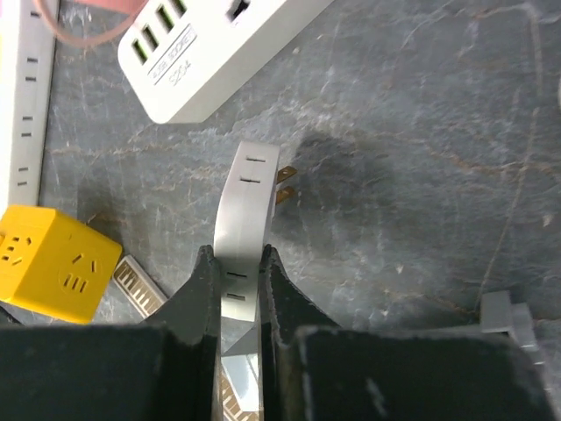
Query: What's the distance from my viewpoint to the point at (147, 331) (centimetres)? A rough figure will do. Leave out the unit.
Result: 4
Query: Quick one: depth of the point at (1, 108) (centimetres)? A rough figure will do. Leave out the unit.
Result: 25
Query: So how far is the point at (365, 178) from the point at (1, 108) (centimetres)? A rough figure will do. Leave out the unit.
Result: 25
